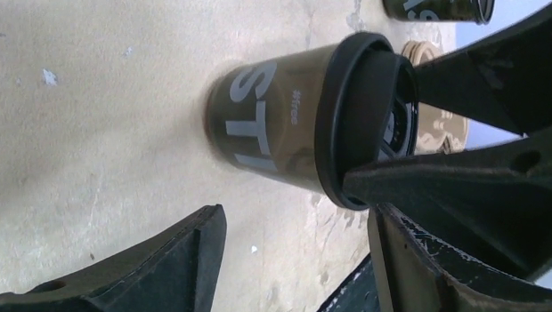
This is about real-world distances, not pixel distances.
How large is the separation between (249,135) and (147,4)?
8.3cm

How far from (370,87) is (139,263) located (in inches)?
4.38

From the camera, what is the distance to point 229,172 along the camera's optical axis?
0.819 feet

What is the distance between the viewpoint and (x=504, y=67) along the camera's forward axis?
0.17 metres

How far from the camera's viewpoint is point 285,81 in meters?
0.18

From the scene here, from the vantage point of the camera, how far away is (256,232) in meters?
0.28

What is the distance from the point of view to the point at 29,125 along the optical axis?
16.4cm

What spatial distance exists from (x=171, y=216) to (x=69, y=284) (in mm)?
142

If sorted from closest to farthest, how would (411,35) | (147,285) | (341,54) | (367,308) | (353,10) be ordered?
1. (147,285)
2. (341,54)
3. (353,10)
4. (367,308)
5. (411,35)

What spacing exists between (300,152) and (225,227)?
4.8 centimetres

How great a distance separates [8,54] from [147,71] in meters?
0.06

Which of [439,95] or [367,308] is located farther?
[367,308]

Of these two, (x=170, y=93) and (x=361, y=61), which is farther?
(x=170, y=93)

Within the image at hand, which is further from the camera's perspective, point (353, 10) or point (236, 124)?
point (353, 10)

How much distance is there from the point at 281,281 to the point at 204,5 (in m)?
0.21

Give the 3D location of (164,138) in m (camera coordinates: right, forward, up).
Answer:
(-0.059, 0.212, 0.010)

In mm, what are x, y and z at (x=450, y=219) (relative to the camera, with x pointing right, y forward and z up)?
(68, 142, -25)

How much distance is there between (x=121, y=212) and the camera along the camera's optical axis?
0.20m

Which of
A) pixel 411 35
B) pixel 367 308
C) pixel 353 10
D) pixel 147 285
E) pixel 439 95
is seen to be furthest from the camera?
pixel 411 35

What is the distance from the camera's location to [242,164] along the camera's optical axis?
22.0 centimetres

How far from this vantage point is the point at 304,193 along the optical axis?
0.32 metres

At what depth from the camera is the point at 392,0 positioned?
38.3 cm

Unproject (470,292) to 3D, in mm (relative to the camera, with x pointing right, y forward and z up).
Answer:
(35, 66, -25)
